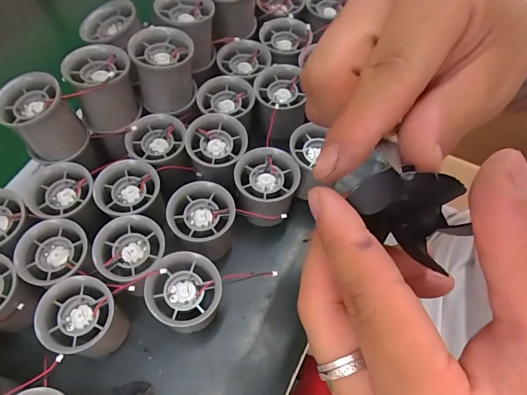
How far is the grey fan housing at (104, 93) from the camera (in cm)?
33.6
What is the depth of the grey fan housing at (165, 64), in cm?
34.5
